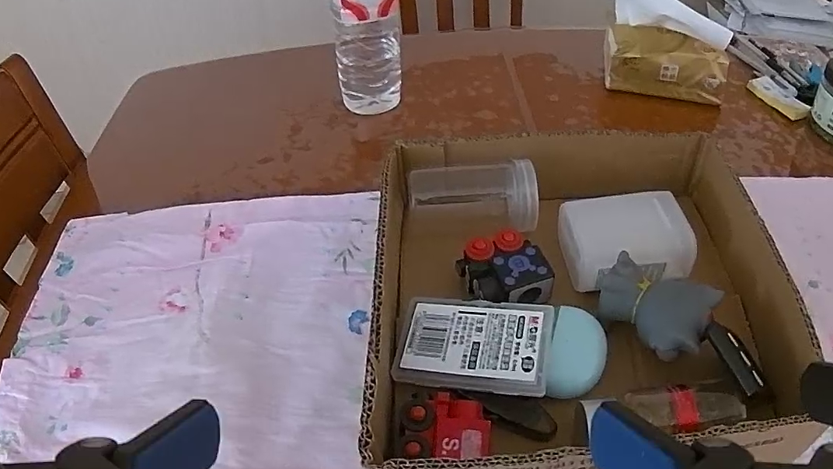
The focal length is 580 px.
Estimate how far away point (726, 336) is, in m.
0.294
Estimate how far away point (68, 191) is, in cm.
54.0
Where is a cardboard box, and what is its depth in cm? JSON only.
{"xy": [577, 166], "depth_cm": 42.3}
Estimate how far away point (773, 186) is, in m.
0.456
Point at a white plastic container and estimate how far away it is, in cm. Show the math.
Location: (487, 194)
Edges: (410, 206), (538, 193)
Size in the image = sqrt((538 - 410)^2 + (206 - 193)^2) = 129 px
True size: about 8.9 cm
Depth = focal length * true size / size in the image = 580 * 8.9 / 129 = 40.0 cm
